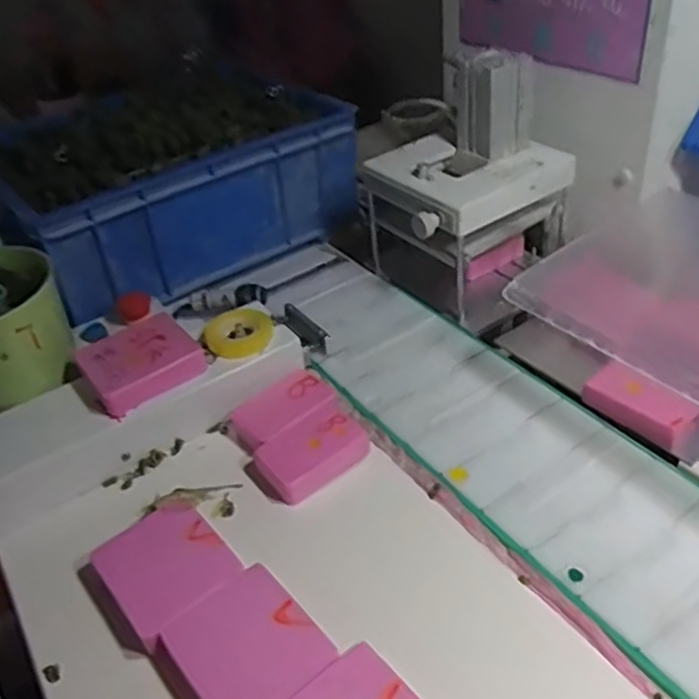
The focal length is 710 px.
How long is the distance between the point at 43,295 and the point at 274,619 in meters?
0.272

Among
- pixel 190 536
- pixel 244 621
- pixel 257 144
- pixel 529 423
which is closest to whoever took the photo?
pixel 244 621

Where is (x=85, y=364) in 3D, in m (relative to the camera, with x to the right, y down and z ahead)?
(-0.195, 0.011, 0.516)

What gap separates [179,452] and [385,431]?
15.4 cm

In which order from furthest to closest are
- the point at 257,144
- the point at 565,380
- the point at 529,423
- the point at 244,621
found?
the point at 257,144
the point at 565,380
the point at 529,423
the point at 244,621

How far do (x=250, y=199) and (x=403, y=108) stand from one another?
17.2cm

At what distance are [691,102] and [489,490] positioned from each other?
1.085 ft

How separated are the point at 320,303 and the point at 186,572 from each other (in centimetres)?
30.5

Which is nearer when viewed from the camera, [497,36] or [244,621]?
[244,621]

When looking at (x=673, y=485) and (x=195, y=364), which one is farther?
(x=195, y=364)

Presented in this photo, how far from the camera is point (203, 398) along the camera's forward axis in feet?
1.707

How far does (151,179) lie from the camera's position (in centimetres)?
60.0

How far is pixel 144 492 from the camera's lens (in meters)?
0.504

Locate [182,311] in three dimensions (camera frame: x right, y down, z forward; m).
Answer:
(-0.154, -0.036, 0.652)

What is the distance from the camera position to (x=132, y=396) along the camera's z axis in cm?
49.5

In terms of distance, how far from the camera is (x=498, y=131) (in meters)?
0.596

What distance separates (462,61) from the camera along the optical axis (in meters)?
0.600

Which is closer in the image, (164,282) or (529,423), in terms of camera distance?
(529,423)

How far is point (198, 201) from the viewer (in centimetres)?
65.0

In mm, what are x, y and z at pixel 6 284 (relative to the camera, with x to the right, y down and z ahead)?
(-275, -52, 559)

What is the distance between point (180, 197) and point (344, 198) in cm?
19.5

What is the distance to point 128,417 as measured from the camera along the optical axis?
494 mm

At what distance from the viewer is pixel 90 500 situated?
1.633ft
